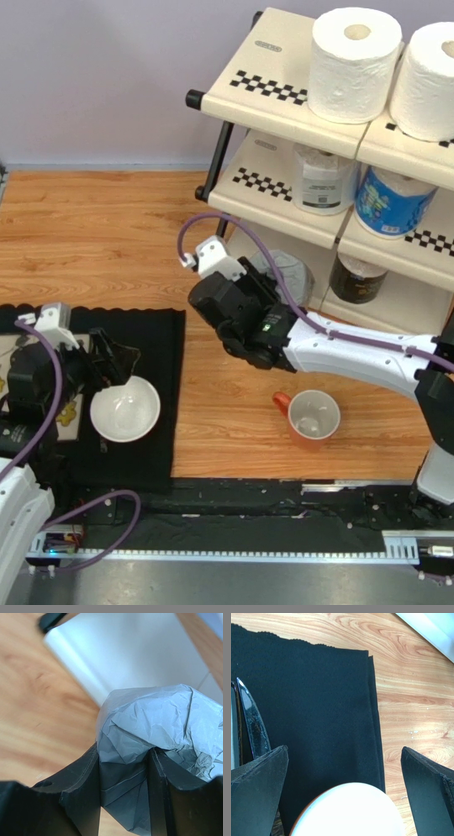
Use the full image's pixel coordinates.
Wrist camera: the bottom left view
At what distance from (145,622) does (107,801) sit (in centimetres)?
32.3

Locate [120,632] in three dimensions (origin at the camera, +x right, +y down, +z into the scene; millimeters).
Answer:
(15, -145, 314)

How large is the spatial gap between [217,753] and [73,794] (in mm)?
101

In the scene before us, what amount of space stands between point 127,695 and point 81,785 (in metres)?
0.078

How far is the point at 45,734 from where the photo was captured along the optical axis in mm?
262

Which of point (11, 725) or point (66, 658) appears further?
point (66, 658)

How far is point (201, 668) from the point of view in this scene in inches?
16.17

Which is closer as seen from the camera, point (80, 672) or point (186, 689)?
point (186, 689)

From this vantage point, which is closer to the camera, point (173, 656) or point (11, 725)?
point (11, 725)

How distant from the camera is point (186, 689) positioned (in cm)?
12.4

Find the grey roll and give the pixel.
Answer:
(175, 724)

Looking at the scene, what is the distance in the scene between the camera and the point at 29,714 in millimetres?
256

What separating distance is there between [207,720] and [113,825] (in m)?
0.233

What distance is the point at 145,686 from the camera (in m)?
0.324

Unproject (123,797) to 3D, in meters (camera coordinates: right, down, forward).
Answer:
(0.008, 0.045, 0.122)

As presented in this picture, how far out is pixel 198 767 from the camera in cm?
12.4

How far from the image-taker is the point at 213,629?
50.8cm

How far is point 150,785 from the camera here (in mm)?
104
